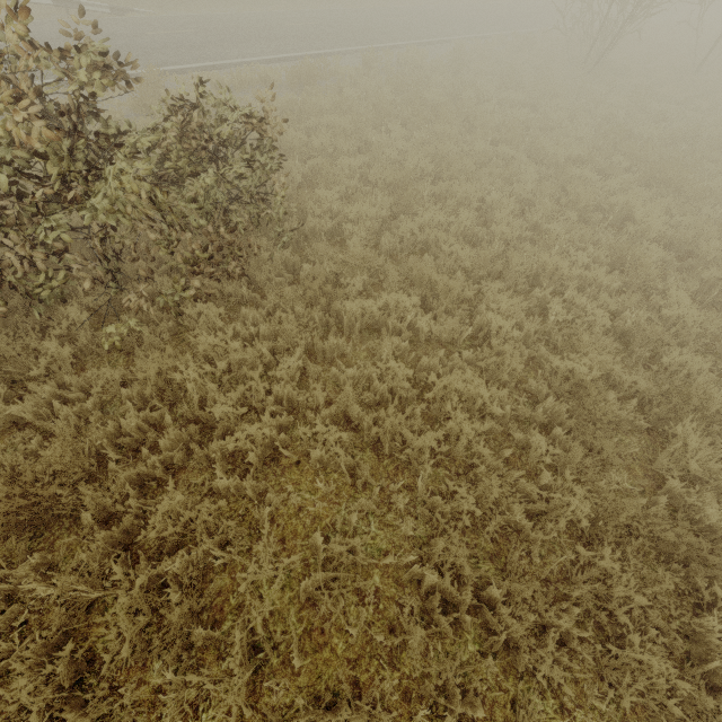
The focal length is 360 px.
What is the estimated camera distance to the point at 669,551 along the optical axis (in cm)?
346

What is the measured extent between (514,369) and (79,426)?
5.17 m

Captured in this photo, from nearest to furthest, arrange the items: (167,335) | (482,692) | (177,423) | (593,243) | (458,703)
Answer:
(458,703) → (482,692) → (177,423) → (167,335) → (593,243)

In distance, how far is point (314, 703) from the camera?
109 inches

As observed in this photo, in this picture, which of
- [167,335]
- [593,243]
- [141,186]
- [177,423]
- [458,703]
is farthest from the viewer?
[593,243]

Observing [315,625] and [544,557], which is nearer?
[315,625]

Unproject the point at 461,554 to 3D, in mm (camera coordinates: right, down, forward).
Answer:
(920, 1763, 3289)

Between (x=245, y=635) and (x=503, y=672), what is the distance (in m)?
2.11

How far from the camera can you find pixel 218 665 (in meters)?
2.86

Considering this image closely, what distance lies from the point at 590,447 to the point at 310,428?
10.6ft

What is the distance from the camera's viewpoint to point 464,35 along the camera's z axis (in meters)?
17.8

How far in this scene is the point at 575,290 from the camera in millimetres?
5539

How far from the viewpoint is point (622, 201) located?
24.1 feet

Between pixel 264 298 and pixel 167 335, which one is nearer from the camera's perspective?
pixel 167 335

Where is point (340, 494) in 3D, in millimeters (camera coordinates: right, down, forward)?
(-218, 1394, 3764)

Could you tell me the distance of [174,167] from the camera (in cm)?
452

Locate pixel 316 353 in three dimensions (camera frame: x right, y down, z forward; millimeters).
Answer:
(-583, -96, 4723)

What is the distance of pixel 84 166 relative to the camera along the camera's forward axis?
12.1ft

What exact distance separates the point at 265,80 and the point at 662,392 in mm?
12955

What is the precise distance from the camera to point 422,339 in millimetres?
5035

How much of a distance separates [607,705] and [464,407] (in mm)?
2705

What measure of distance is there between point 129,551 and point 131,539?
0.44 metres
